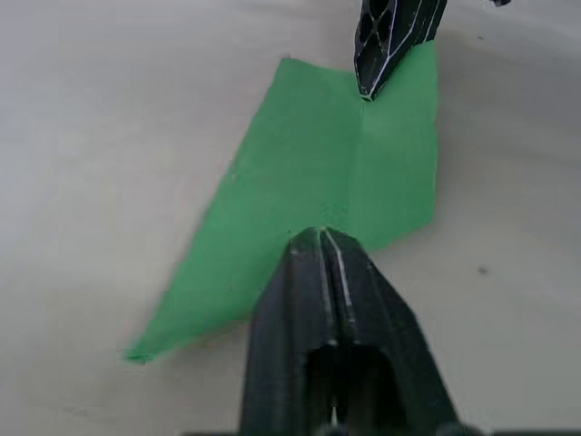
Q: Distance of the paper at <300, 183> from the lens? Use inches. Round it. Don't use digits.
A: Five inches.
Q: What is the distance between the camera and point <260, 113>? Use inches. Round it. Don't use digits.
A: Six inches.
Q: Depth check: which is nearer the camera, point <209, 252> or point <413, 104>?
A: Point <209, 252>.
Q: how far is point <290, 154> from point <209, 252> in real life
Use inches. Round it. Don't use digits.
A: Two inches.
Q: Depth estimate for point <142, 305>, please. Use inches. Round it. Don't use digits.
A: Four inches.
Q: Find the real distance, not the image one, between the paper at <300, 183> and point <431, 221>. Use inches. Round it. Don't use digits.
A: Two inches.
